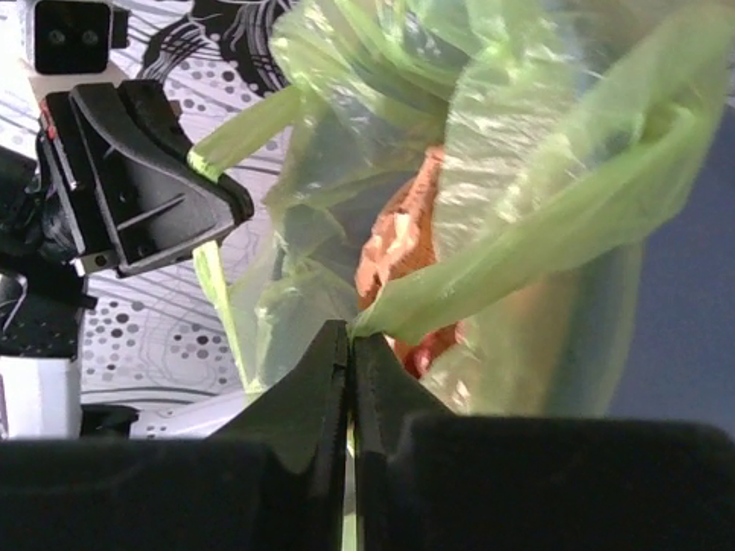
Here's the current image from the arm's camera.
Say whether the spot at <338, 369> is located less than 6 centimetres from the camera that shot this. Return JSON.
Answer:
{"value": false}
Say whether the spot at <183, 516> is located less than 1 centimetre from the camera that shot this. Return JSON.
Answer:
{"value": false}
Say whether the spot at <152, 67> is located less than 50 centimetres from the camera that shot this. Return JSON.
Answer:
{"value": false}
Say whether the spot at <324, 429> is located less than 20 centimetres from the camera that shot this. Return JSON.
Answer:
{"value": true}
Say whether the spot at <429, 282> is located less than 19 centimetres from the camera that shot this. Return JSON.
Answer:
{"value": true}
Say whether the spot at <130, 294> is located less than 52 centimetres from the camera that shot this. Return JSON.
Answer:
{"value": false}
